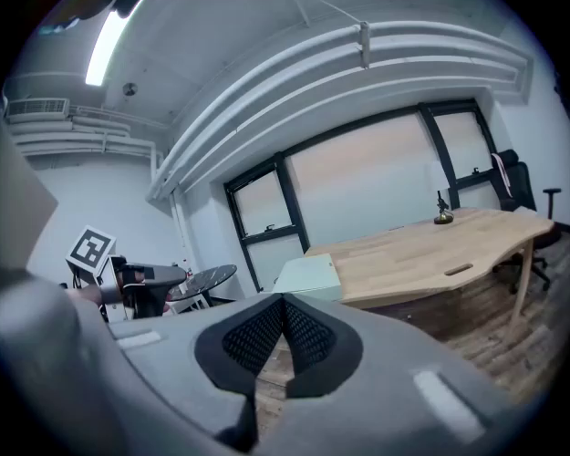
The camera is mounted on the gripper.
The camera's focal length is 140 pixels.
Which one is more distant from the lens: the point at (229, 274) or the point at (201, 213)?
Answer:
The point at (201, 213)
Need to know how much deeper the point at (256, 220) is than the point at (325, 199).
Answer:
Approximately 39.3 centimetres
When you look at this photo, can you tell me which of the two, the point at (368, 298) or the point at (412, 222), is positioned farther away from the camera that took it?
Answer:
The point at (412, 222)
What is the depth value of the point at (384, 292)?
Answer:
Approximately 32.9 centimetres
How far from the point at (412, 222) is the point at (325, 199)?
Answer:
Approximately 89.1 centimetres
